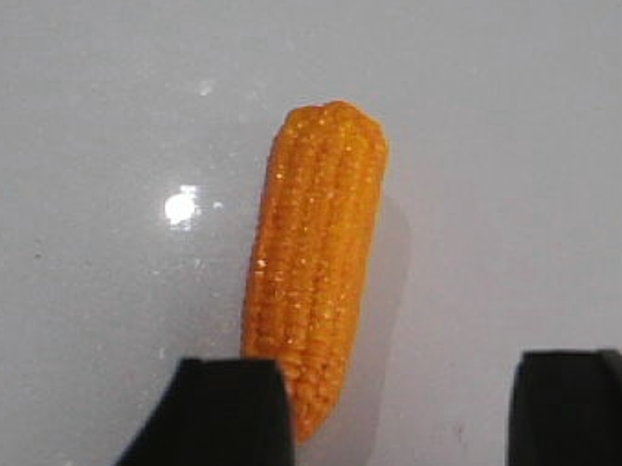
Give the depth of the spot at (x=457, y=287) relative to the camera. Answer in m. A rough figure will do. The depth is 0.36 meters.
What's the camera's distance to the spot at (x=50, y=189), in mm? The spot at (x=50, y=189) sits about 393 millimeters away.
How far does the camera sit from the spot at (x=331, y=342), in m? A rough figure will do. It's 0.32 meters away.
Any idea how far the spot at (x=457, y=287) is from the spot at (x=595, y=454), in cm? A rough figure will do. Just about 27 centimeters.
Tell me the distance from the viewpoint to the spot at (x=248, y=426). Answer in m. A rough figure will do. 0.10 meters from the camera.
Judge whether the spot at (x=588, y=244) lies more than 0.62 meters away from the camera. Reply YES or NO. NO
